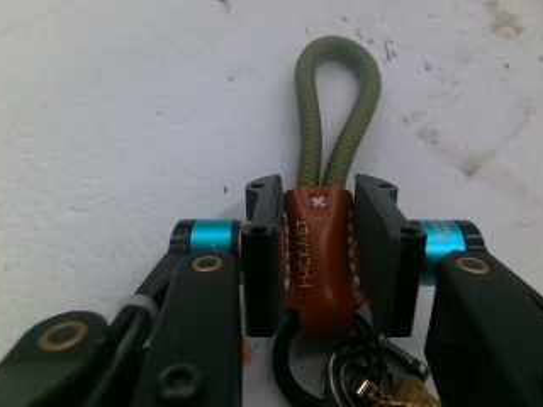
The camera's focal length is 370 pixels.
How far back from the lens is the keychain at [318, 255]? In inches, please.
Somewhere near 3.5in.
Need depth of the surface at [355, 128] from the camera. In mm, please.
It's 112mm away.
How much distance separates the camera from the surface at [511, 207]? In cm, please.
Roughly 11.6cm from the viewpoint.
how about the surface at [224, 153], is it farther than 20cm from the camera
no
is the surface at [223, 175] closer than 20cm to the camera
yes
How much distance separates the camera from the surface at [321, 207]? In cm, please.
I'd estimate 9.4cm.
